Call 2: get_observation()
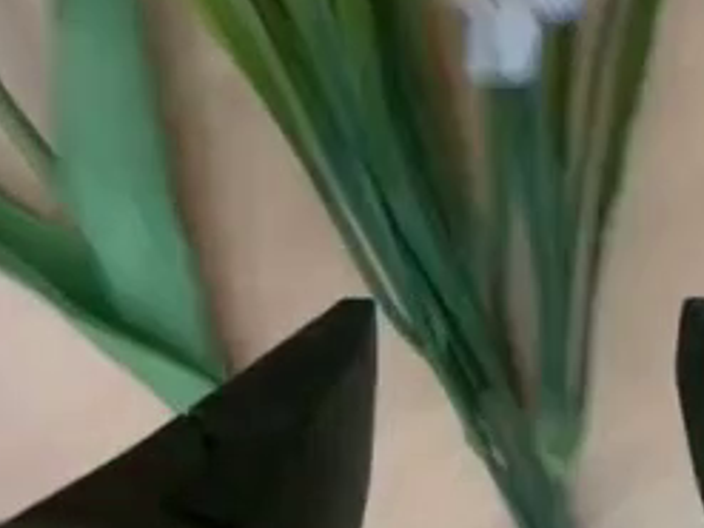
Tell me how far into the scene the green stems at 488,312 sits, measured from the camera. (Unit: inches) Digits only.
6.1
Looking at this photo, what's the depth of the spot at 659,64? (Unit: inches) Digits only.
5.6
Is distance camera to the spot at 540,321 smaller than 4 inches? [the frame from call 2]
No
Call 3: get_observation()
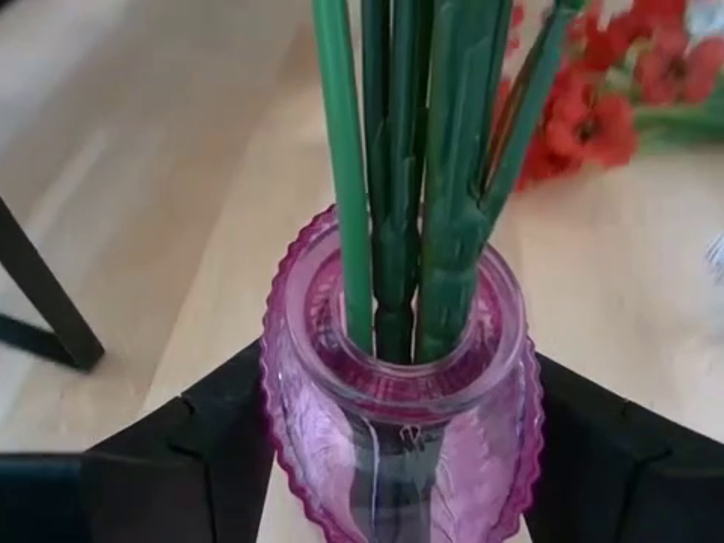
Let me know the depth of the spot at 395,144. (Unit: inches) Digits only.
2.4
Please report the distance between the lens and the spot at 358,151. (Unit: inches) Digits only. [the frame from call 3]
2.4
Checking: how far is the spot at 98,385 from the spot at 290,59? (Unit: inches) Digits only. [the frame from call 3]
9.8
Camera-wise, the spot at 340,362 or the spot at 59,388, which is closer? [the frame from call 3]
spot at 340,362
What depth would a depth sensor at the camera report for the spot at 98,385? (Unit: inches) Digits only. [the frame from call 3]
6.8
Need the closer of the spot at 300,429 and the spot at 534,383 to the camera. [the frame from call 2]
spot at 300,429
